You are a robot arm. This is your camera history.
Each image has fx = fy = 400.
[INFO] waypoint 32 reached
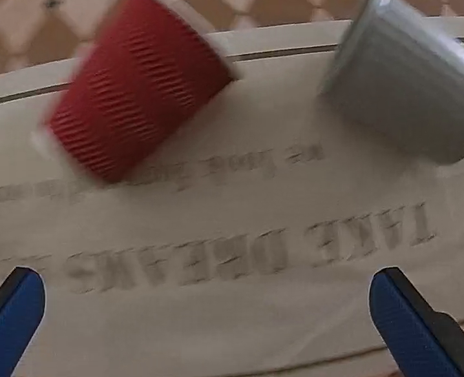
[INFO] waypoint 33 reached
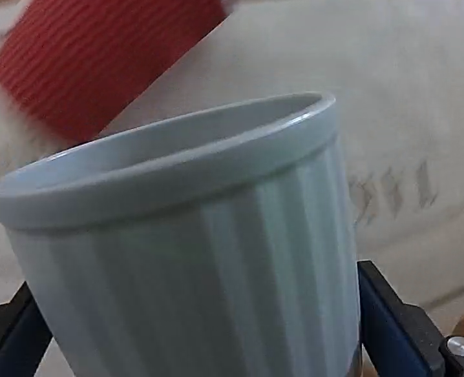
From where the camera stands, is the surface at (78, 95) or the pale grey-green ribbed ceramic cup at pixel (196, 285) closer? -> In the depth comparison of the surface at (78, 95) and the pale grey-green ribbed ceramic cup at pixel (196, 285), the closer one is the pale grey-green ribbed ceramic cup at pixel (196, 285).
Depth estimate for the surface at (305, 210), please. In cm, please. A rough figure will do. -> The surface at (305, 210) sits 7 cm from the camera.
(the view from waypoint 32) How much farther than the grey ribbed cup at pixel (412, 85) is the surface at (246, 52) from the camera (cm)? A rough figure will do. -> Taking the grey ribbed cup at pixel (412, 85) as the reference, the surface at (246, 52) is farther away by 8 cm.
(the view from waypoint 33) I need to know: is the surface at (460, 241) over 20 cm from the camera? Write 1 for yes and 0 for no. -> 1
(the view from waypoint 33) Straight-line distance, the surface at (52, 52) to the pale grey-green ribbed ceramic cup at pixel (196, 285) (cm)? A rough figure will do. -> Going straight from the surface at (52, 52) to the pale grey-green ribbed ceramic cup at pixel (196, 285) covers 13 cm.
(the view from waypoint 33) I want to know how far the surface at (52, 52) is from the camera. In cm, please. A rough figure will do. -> Along the camera's viewing axis, the surface at (52, 52) is 15 cm out.
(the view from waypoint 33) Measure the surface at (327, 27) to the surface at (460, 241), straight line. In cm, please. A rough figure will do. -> The distance separating the surface at (327, 27) and the surface at (460, 241) is roughly 18 cm.
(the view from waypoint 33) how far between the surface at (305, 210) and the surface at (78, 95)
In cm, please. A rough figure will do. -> A straight line from the surface at (305, 210) to the surface at (78, 95) would be 13 cm long.
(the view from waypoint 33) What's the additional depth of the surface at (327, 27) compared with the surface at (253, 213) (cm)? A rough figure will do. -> The depth gap between the surface at (253, 213) and the farther surface at (327, 27) is 17 cm.
